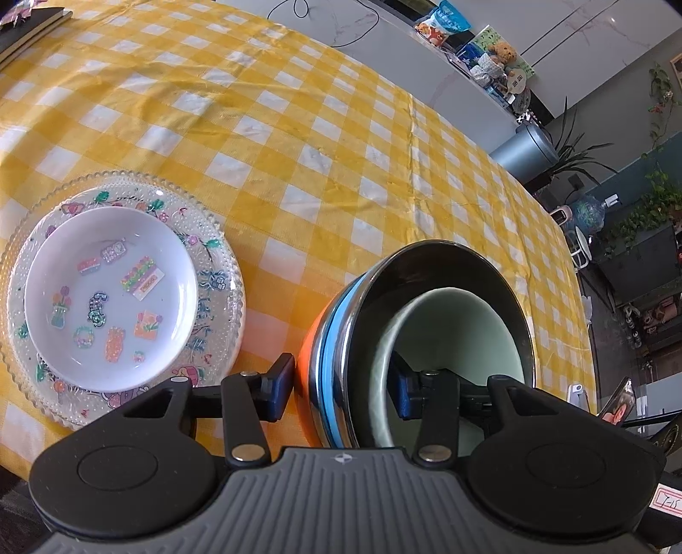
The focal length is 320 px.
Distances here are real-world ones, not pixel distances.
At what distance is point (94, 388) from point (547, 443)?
6.64 inches

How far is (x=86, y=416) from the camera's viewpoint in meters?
0.107

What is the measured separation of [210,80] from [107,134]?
0.120 meters

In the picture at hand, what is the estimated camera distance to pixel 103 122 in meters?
0.170

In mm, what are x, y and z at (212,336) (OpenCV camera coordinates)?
(-67, 27, 155)

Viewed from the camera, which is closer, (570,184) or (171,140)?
(171,140)

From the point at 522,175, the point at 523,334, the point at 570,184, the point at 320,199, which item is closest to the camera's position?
the point at 523,334

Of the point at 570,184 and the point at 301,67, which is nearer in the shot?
the point at 301,67

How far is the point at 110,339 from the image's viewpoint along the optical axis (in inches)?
4.89

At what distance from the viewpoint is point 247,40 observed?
0.296m

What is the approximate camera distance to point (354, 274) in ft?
0.789

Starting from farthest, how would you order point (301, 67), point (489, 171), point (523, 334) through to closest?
point (489, 171) → point (301, 67) → point (523, 334)

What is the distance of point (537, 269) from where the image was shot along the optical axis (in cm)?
44.7

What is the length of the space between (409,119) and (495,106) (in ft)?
4.267

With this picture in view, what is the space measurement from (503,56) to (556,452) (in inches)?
70.29

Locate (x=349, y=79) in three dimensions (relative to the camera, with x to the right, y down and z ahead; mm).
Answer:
(10, -278, 366)

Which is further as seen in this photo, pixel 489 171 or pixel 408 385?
pixel 489 171

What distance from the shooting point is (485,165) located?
0.491 metres

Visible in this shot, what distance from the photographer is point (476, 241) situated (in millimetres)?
361

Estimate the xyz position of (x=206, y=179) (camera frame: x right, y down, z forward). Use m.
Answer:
(-0.097, -0.075, 0.204)

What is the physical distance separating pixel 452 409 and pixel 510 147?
5.507 feet

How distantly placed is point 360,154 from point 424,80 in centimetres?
130.0

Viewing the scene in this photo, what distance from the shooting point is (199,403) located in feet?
0.291
